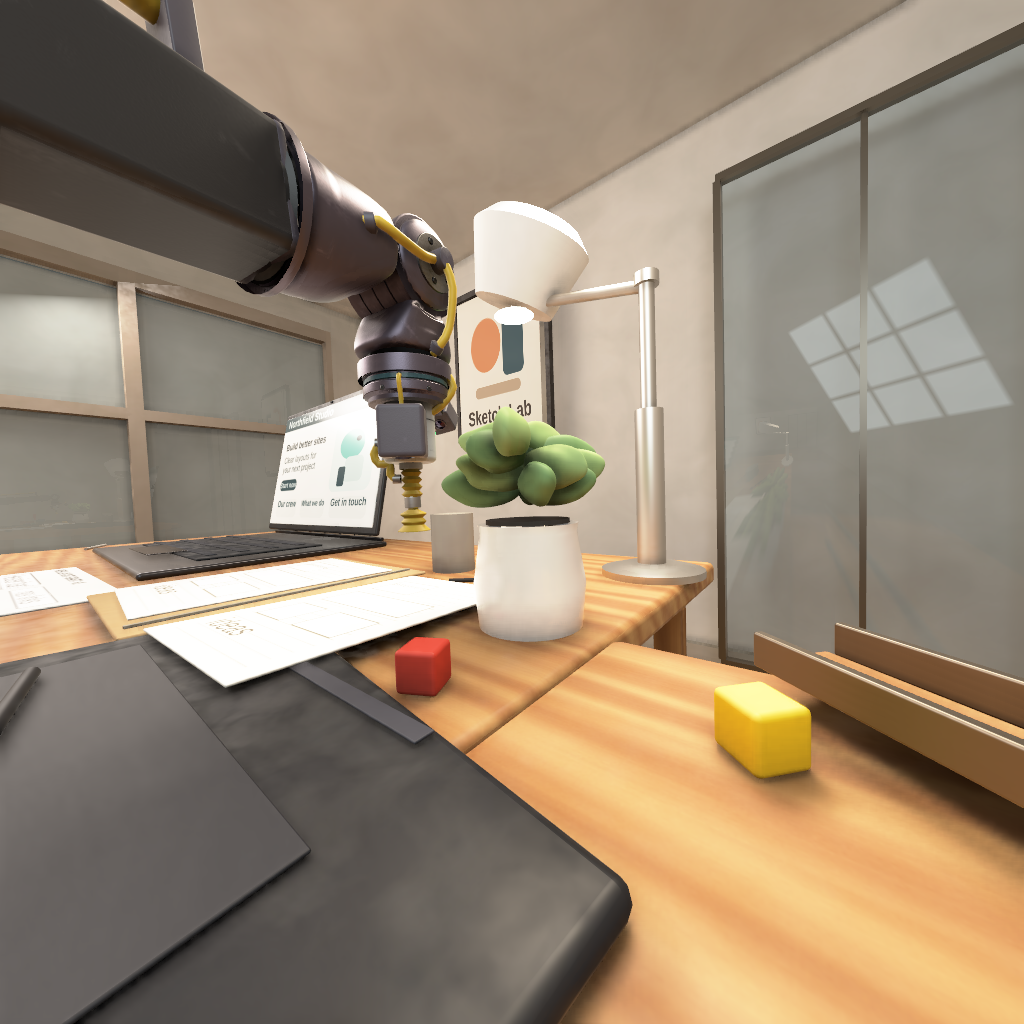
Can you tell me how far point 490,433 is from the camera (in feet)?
1.32

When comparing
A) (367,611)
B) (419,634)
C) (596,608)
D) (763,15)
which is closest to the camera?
(419,634)

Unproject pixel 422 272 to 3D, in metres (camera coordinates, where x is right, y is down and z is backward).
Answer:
(-0.062, -0.165, -0.265)

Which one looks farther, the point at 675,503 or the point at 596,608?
the point at 675,503

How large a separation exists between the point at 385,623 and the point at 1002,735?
1.417 feet

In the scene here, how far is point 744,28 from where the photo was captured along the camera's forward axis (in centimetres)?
151.9

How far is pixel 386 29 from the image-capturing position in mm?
1482

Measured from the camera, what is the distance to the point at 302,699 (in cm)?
27.1

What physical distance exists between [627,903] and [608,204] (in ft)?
9.36

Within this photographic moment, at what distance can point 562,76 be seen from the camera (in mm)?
1671

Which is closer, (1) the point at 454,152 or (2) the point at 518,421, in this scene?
(2) the point at 518,421

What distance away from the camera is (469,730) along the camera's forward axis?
0.837 feet

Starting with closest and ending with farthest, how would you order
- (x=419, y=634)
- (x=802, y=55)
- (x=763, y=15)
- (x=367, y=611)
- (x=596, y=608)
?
1. (x=419, y=634)
2. (x=367, y=611)
3. (x=596, y=608)
4. (x=763, y=15)
5. (x=802, y=55)

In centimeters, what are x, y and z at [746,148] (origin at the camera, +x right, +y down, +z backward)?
(108.5, -168.2, -178.4)

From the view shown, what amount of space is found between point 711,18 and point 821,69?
541 millimetres

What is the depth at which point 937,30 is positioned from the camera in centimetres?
140.6

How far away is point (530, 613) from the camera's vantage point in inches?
15.72

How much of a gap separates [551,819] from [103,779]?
0.22m

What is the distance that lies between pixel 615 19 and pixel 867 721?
2.38 meters

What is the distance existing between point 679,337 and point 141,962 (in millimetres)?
2375

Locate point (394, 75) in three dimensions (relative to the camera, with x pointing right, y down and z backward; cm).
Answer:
(-50.1, -186.1, -164.4)

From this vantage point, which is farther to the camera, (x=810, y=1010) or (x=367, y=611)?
(x=367, y=611)

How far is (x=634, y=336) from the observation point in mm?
2154
